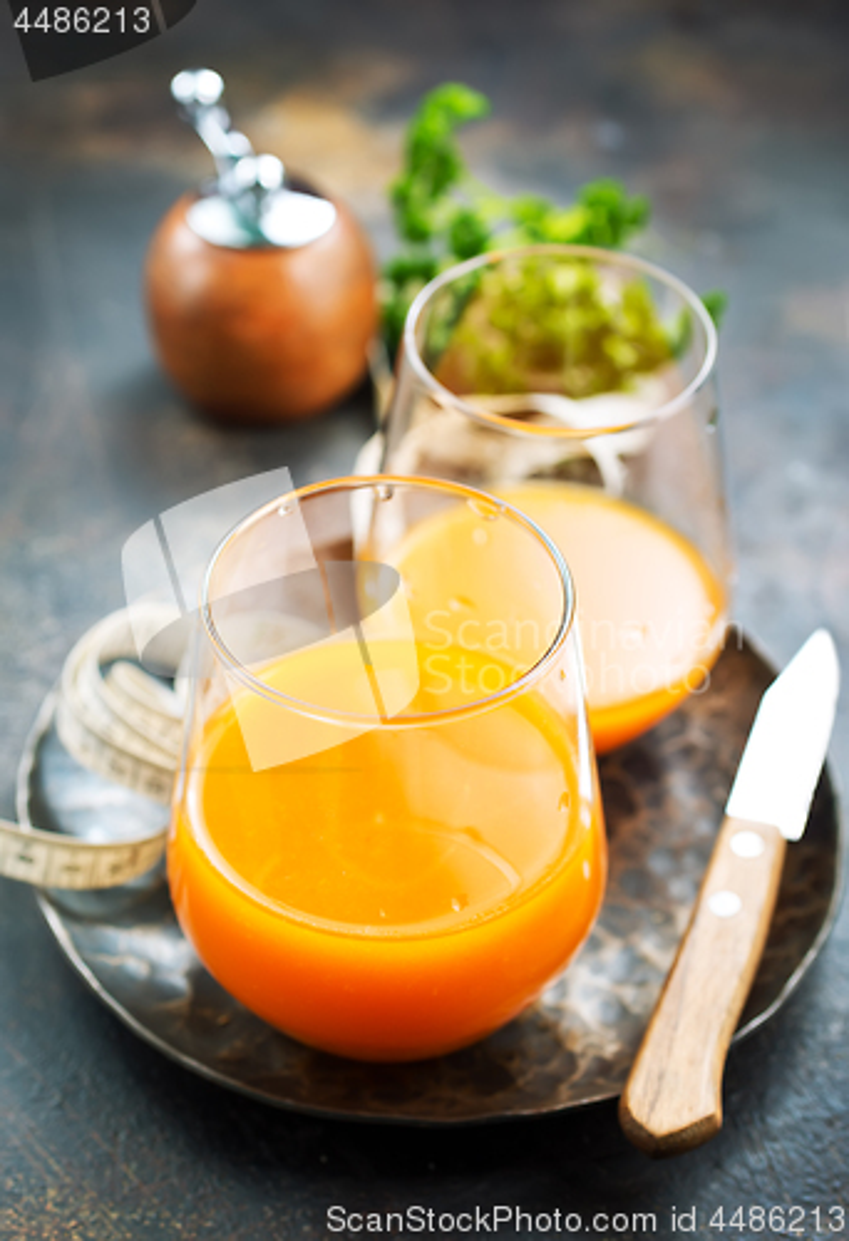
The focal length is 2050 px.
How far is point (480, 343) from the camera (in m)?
0.659
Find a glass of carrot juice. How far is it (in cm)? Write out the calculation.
Location: (388, 770)
Edges: (383, 1058), (388, 477)
Span in pixels = √((388 − 383)² + (1058 − 477)²) = 581 px
True span ≈ 12.9 cm
Depth = focal length × true span / span in pixels = 2050 × 12.9 / 581 = 45.5 cm
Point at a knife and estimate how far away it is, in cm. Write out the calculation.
Location: (733, 909)
Edges: (654, 1152), (822, 631)
Span in pixels = √((822 − 654)² + (1152 − 631)²) = 547 px
True span ≈ 12.9 cm
Depth = focal length × true span / span in pixels = 2050 × 12.9 / 547 = 48.3 cm
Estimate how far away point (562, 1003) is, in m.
0.498
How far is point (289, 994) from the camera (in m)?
0.455
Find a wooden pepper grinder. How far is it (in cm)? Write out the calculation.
Location: (256, 281)
Edges: (202, 70), (294, 418)
Span in pixels = √((294 − 202)² + (418 − 70)²) = 360 px
True span ≈ 12.0 cm
Depth = focal length × true span / span in pixels = 2050 × 12.0 / 360 = 68.3 cm
